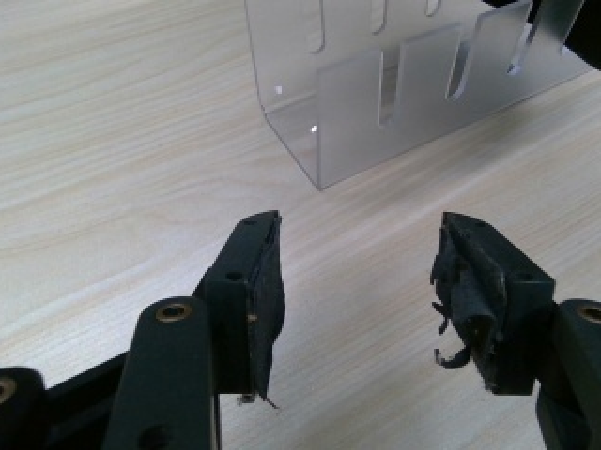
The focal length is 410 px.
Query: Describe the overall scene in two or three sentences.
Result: Two dark gripper fingers with worn, peeling pads reach in from the bottom of the view, with nothing held between them. Beyond them, a clear plastic piece with slots cut into its walls rests on a pale surface. Something black is partly visible in the top right corner.
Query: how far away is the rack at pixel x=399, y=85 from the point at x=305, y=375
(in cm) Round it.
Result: About 12 cm
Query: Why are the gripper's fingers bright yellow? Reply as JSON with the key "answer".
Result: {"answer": "They aren't yellow; the gripper's fingers are black or very dark."}
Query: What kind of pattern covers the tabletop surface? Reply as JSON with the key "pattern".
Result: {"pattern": "wood grain"}
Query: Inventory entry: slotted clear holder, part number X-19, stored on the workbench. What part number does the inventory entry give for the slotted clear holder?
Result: The part number given is X-19.
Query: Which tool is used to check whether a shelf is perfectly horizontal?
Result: A spirit level
